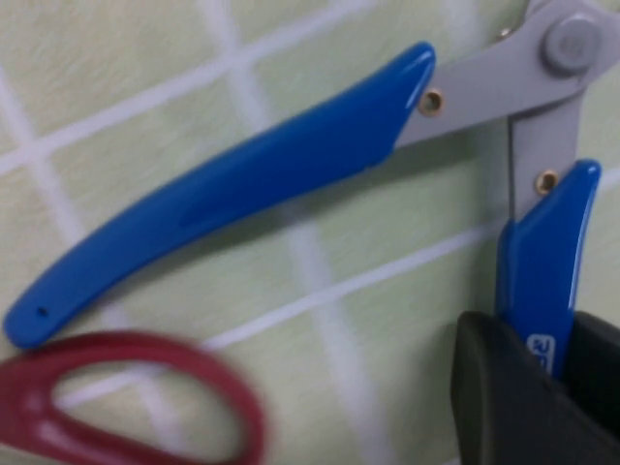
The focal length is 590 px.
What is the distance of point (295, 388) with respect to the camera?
5.41 inches

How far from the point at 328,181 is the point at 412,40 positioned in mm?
34

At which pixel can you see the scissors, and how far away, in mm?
[146, 388], 135 mm

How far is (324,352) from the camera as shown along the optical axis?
13.5 centimetres

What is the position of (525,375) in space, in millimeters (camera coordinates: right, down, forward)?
(33, 19, 88)

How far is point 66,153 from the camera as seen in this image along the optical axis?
4.72 inches

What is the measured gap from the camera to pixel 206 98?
0.388 feet

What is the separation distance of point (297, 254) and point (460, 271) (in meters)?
0.036

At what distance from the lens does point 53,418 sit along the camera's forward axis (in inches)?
5.04

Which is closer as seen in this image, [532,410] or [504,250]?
[532,410]

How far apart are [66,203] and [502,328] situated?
9.0 cm

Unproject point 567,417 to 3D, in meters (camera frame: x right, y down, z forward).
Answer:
(0.033, 0.022, 0.075)

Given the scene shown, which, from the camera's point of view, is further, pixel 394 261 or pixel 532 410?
pixel 394 261

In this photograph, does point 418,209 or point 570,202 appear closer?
point 570,202

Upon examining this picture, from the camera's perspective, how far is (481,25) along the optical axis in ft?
0.382

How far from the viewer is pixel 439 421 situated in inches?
5.54

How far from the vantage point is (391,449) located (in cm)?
14.3

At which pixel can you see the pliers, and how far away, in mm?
(224, 194), 110 mm

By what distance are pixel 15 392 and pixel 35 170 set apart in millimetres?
47
